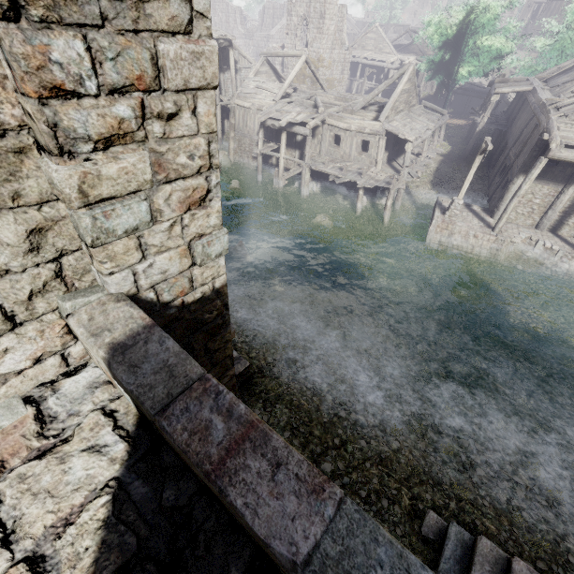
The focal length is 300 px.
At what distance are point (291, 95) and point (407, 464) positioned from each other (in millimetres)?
30183

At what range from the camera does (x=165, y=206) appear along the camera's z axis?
264 centimetres

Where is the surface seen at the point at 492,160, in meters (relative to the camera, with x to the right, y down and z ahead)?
(17.57, -10.86, 25.39)

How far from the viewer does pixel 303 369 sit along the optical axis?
11.2 metres

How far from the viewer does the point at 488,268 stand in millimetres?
17783

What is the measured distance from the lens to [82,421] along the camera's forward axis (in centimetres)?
267

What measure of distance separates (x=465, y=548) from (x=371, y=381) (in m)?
5.05

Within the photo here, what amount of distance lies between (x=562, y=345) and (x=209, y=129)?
17456mm

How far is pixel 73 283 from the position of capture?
2659 millimetres

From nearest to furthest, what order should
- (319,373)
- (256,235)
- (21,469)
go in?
(21,469) → (319,373) → (256,235)

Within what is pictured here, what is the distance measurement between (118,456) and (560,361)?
16600 millimetres

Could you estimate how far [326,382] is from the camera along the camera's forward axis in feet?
35.6

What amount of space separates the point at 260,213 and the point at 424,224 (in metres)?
11.8

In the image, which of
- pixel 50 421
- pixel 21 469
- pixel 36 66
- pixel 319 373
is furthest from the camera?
pixel 319 373

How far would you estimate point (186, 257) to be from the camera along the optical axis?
10.3 ft

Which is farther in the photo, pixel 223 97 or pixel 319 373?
pixel 223 97

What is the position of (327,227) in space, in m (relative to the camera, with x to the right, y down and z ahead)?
(2.82, -4.22, 20.90)

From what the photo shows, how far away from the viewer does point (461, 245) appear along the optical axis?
18.9 meters

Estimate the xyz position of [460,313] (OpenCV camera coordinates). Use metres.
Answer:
(8.56, 1.28, 14.78)

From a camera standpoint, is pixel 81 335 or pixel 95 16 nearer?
pixel 95 16

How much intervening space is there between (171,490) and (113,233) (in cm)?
205

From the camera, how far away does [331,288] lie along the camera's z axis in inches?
618

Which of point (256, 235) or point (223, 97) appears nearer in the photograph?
point (256, 235)
